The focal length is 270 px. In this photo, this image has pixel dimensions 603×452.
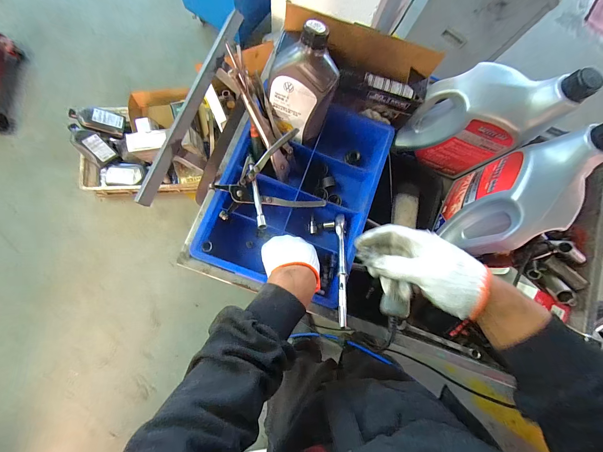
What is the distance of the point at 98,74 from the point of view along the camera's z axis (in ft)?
5.09

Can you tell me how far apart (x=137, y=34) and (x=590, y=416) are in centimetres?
226.3

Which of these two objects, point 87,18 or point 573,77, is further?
point 87,18

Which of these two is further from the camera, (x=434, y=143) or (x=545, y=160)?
(x=434, y=143)

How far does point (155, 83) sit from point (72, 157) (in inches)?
24.10

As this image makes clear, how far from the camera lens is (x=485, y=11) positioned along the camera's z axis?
0.90m

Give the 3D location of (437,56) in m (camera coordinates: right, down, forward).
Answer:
(0.246, -0.307, 0.492)

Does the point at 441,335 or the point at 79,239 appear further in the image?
the point at 79,239

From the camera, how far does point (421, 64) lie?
19.90 inches

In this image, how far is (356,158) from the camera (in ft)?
1.95

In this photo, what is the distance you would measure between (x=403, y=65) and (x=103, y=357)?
1.72 m

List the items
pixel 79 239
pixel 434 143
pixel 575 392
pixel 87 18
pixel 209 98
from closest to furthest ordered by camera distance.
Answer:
pixel 575 392, pixel 434 143, pixel 209 98, pixel 79 239, pixel 87 18

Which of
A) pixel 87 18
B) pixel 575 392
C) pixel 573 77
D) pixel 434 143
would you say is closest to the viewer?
pixel 575 392

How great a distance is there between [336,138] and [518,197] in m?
0.35

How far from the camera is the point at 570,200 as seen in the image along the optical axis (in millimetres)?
443

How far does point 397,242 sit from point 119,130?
1592 mm

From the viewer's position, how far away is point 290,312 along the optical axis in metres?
0.35

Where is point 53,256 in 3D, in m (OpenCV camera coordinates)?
(-1.282, 0.160, 1.403)

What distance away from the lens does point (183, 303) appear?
139.8cm

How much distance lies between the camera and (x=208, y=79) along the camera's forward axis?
0.49 m

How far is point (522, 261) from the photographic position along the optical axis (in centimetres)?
54.8

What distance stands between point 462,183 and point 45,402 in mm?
1973

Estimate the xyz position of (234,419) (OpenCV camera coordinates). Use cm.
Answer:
(-6.5, 18.7, 26.2)
